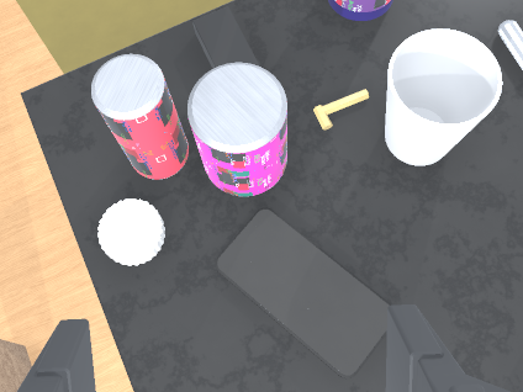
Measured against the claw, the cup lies right.
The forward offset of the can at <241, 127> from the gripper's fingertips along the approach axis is 31.5 cm.
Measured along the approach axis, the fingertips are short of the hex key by 42.8 cm.
